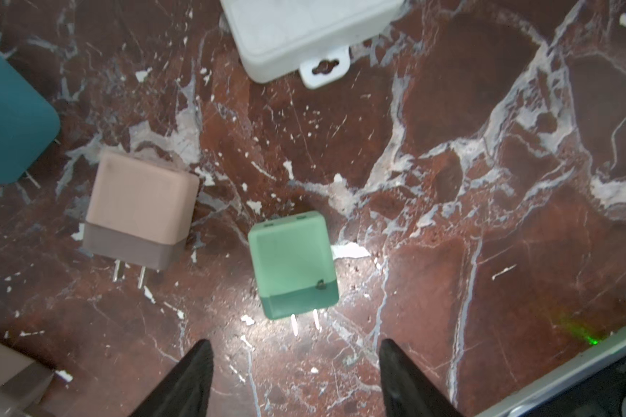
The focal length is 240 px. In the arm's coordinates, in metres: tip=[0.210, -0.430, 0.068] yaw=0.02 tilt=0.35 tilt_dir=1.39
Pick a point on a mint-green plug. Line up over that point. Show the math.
Mint-green plug: at (294, 265)
Where the gripper would land: (289, 312)
Error right in the picture: about 0.002 m
Error up in the picture: about 0.024 m
Picture right, in the arm's axes = (cos(yaw), sin(yaw)) = (cos(0.02), sin(0.02)) = (1.000, 0.020)
Picture up, in the arm's axes = (-sin(yaw), cos(yaw)) = (-0.020, 1.000)
Move = error right * picture right + error up * picture up = 0.002 * (1.000, 0.020) + 0.024 * (-0.020, 1.000) = (0.002, 0.024) m
Target = tip + move = (0.210, -0.430) + (0.002, 0.024) = (0.212, -0.406) m
Distance to move = sqrt(0.002^2 + 0.024^2) = 0.024 m
Lined up already (within 0.02 m)? 0.024 >= 0.02, so no
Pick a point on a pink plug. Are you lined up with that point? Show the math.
Pink plug: at (140, 210)
Where the gripper would land: (289, 312)
Error right in the picture: about -0.070 m
Error up in the picture: about 0.050 m
Picture right, in the arm's axes = (cos(yaw), sin(yaw)) = (cos(0.02), sin(0.02)) = (1.000, 0.020)
Picture up, in the arm's axes = (-sin(yaw), cos(yaw)) = (-0.020, 1.000)
Move = error right * picture right + error up * picture up = -0.070 * (1.000, 0.020) + 0.050 * (-0.020, 1.000) = (-0.071, 0.049) m
Target = tip + move = (0.210, -0.430) + (-0.071, 0.049) = (0.139, -0.381) m
Distance to move = sqrt((-0.071)^2 + 0.049^2) = 0.086 m
Lined up (within 0.02 m)? 0.086 >= 0.02, so no
